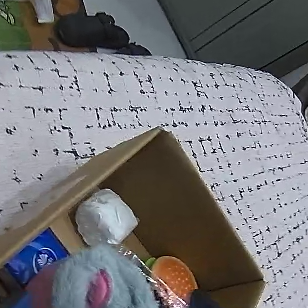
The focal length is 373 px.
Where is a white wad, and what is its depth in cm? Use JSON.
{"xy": [106, 217], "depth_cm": 27.9}
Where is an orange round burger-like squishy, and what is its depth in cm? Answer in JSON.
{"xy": [173, 275], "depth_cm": 30.3}
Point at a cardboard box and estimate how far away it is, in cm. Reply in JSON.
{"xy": [221, 225], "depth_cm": 27.9}
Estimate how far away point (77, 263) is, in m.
0.19
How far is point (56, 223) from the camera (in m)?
0.28
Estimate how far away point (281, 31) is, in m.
1.13
